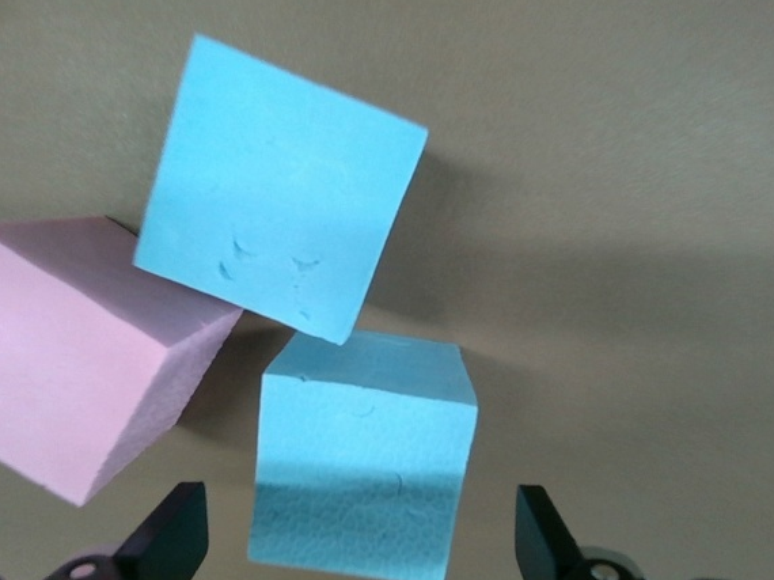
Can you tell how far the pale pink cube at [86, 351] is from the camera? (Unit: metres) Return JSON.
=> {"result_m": 0.142}
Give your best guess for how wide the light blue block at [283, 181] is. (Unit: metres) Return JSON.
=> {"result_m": 0.060}
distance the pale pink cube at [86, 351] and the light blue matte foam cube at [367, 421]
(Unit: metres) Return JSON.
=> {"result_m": 0.079}
